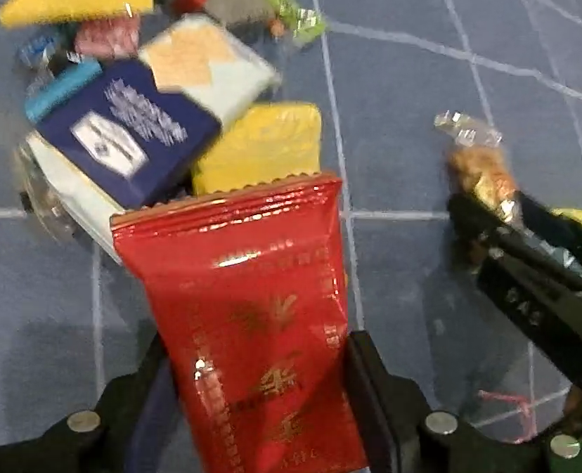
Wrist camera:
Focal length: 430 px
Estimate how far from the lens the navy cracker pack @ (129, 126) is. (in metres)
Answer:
0.164
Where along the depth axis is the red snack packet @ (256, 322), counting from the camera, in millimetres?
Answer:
109
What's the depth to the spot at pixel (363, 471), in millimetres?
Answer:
200
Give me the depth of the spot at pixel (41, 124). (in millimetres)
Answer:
147
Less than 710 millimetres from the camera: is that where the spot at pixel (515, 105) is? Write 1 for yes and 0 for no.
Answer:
1
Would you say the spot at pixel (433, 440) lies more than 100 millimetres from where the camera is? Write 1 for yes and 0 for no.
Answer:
0
